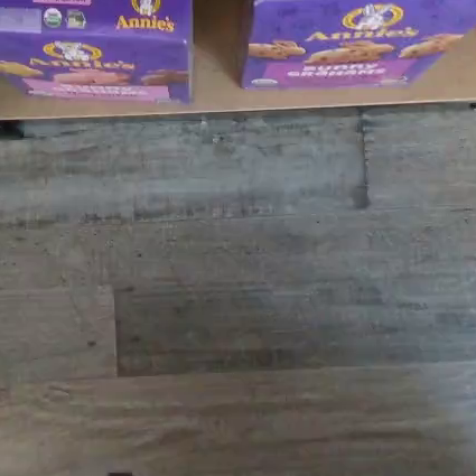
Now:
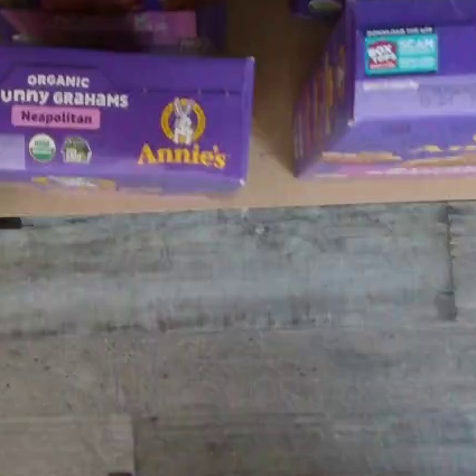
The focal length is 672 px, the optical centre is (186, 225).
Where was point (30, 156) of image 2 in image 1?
[45, 23]
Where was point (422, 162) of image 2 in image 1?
[321, 56]
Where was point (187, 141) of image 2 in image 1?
[148, 13]
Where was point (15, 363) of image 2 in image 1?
[19, 246]
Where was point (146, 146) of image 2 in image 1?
[121, 16]
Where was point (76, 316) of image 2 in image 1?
[68, 209]
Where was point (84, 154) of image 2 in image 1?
[80, 22]
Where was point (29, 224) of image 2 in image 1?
[30, 135]
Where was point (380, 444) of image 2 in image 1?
[308, 305]
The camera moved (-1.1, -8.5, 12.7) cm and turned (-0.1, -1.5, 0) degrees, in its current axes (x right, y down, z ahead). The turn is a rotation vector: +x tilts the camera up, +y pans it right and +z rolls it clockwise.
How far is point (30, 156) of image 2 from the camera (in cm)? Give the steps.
In image 1: (45, 23)
Lens distortion: small
With the camera's turn undone = (45, 23) rotated by (0.1, 1.5, 0) degrees = (63, 23)
Disparity in y = 23 - 156 = -133 px
Pixels from centre = 23 - 225 = -202 px
Depth = (focal length * move down - pixels from centre * move ahead) / disparity = (672 * (-8.5) - (-202) * 12.7) / (-133) = (-5712 - (-2565.4)) / (-133) = -3146.6 / (-133) = 23.7 cm
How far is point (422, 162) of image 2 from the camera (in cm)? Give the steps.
In image 1: (321, 56)
Lens distortion: small
With the camera's turn undone = (321, 56) rotated by (0.1, 1.5, 0) degrees = (339, 54)
Disparity in y = 54 - 162 = -108 px
Pixels from centre = 54 - 225 = -171 px
Depth = (focal length * move down - pixels from centre * move ahead) / disparity = (672 * (-8.5) - (-171) * 12.7) / (-108) = (-5712 - (-2171.7)) / (-108) = -3540.3 / (-108) = 32.8 cm
